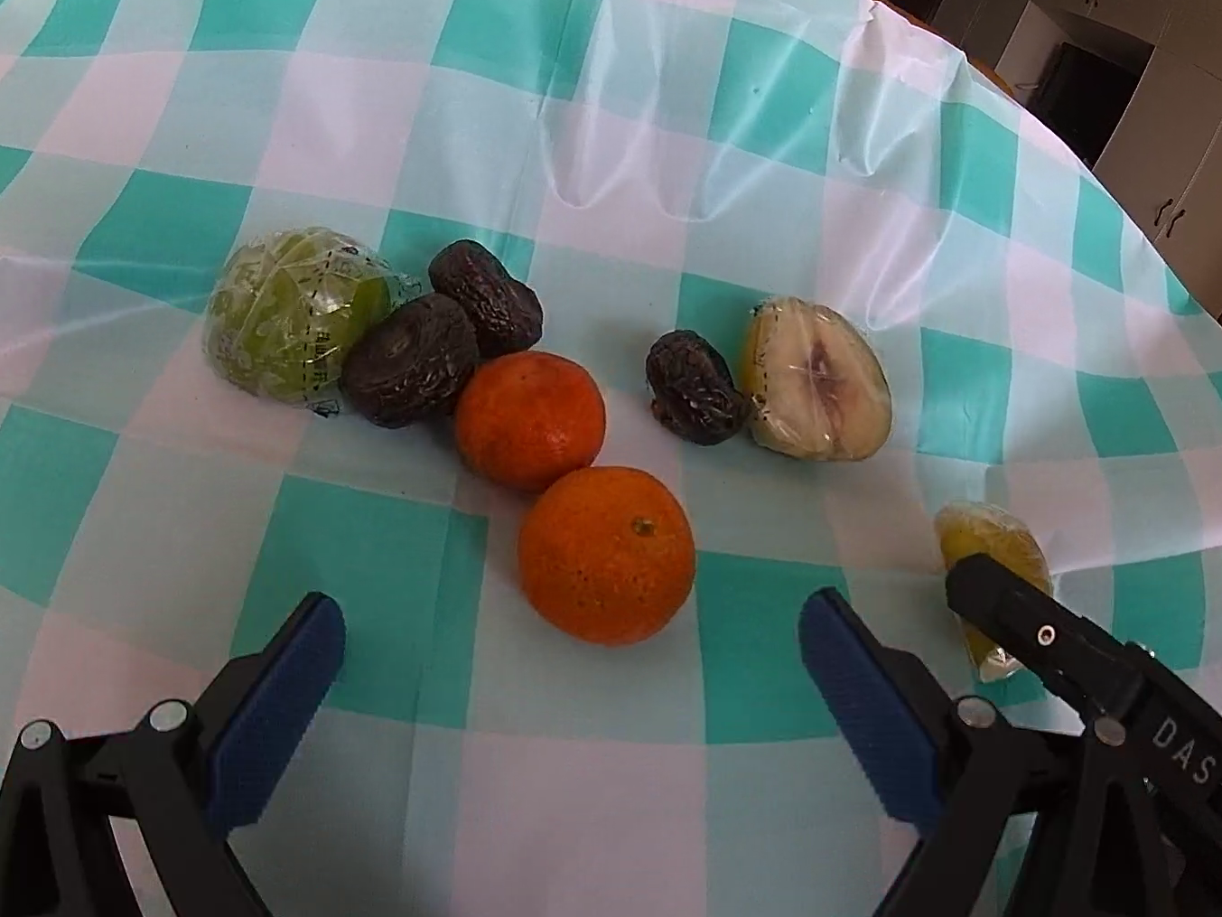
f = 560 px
In reality, the orange at pixel (603, 550) is 1.6 inches wide.
The z-distance from the camera to the orange at pixel (603, 550) is 4.6 inches.
The picture puts the plastic-wrapped green cabbage at pixel (297, 297) at a depth of 5.3 inches.
